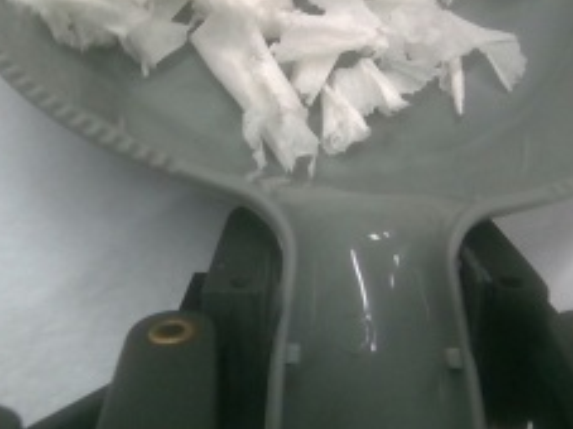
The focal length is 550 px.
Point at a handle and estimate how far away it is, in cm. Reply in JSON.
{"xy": [377, 425], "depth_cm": 7.2}
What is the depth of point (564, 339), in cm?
6.8
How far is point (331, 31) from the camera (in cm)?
11.4
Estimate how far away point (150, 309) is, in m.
0.109
